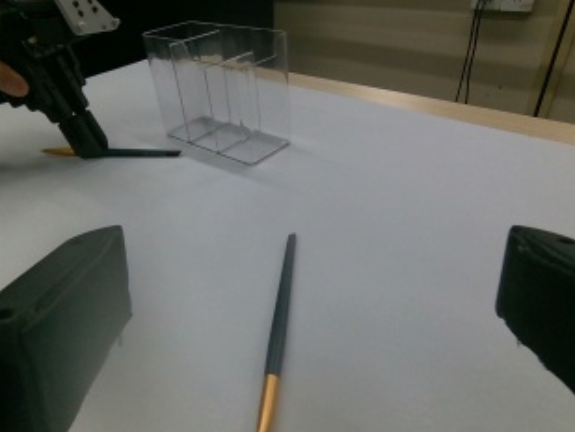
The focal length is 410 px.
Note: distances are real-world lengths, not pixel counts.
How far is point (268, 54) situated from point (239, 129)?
69 millimetres

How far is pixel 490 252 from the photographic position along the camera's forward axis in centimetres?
25.4

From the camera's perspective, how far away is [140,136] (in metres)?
0.42

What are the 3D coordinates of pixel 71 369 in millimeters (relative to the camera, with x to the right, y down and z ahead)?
(-37, 26, 67)

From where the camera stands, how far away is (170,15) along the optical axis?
99.7cm

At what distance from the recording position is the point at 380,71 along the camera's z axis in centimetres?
162.6

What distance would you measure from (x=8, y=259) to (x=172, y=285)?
0.12 m

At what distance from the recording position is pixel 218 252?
0.27 metres

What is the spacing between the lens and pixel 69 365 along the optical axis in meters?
0.07

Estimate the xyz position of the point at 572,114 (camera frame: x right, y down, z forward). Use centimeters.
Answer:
(92.9, -33.2, 134.0)

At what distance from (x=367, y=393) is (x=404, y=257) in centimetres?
9.7

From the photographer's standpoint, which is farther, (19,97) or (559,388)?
(19,97)

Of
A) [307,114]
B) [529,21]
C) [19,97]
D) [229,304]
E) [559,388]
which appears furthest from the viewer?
[529,21]

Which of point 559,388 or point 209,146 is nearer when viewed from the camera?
point 559,388

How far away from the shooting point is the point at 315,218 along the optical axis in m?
0.29

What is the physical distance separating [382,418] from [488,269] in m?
0.12

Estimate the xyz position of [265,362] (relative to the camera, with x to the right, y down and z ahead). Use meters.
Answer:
(-0.011, 0.070, 0.194)

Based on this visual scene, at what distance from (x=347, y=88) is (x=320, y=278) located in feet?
1.30

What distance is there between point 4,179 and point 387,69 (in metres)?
1.51

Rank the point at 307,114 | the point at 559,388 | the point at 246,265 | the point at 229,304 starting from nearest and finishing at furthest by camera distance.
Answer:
the point at 559,388 < the point at 229,304 < the point at 246,265 < the point at 307,114

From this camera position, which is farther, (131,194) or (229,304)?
(131,194)

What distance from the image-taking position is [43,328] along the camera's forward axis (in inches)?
2.34

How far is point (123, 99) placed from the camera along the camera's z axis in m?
0.52
